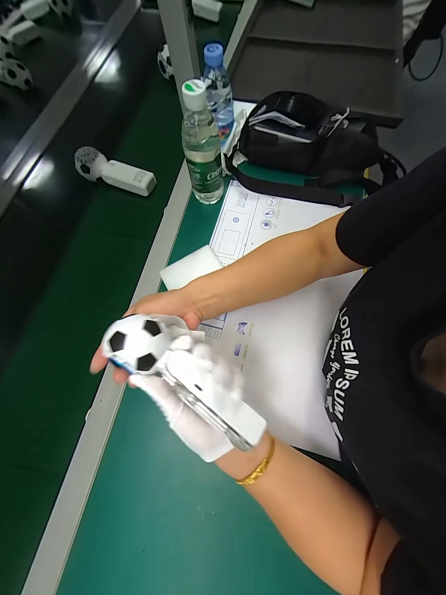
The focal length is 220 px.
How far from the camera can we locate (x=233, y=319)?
1.211 feet

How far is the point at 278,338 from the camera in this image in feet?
1.208

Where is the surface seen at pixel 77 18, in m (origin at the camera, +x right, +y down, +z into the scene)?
(-0.549, -1.047, 0.834)

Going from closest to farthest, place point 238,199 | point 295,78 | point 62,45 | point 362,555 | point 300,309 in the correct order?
point 362,555 < point 300,309 < point 238,199 < point 295,78 < point 62,45

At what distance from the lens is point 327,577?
0.207 m

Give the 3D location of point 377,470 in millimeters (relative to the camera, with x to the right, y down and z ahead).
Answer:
(124, 139, 176)

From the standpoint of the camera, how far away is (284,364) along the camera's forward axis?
1.161 feet

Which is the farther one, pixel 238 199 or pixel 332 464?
pixel 238 199

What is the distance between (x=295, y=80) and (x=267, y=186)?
0.539m

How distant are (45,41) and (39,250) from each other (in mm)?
757

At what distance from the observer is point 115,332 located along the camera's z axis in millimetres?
203

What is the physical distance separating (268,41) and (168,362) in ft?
2.966

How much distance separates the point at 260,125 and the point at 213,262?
29.3 cm

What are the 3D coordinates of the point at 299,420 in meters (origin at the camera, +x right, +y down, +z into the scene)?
(0.110, 0.176, 0.316)

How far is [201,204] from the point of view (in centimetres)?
45.4

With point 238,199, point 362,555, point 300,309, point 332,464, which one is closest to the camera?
point 362,555

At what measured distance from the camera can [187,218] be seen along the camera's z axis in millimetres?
449

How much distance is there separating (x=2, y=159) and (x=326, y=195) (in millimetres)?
1112

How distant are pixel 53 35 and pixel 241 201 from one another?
3.317 feet

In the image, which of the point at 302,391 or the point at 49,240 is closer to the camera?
the point at 302,391

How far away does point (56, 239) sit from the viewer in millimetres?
1044

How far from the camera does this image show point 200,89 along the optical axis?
0.287 metres

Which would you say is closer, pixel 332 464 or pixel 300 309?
pixel 332 464
